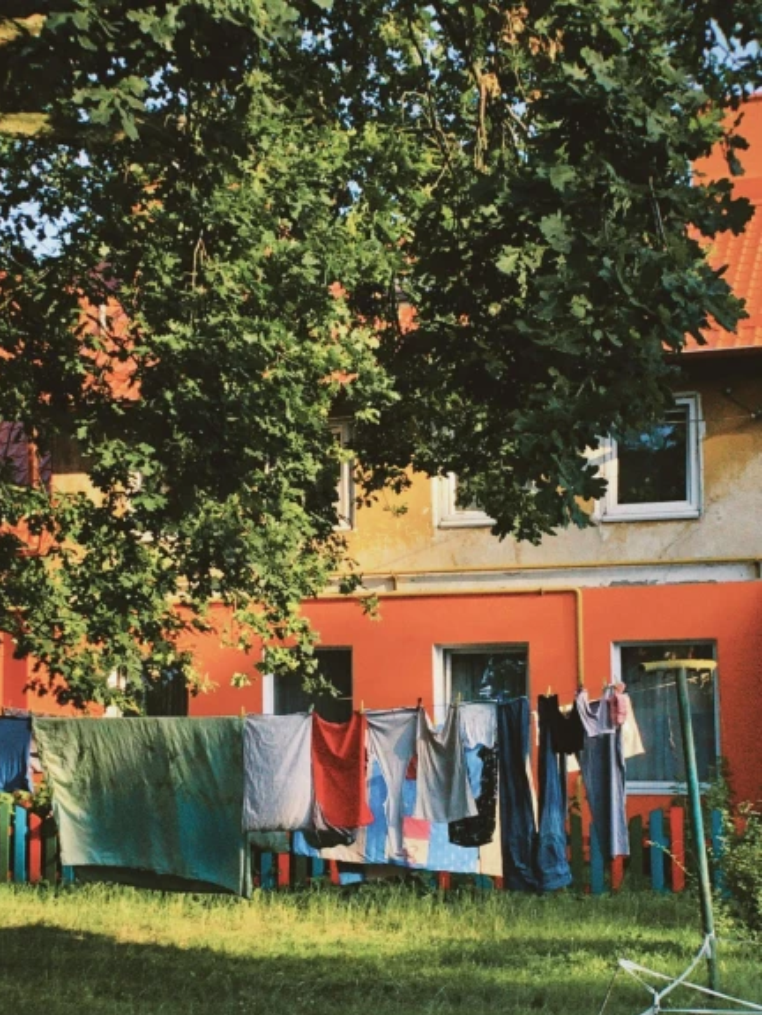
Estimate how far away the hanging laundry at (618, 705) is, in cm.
1197.7
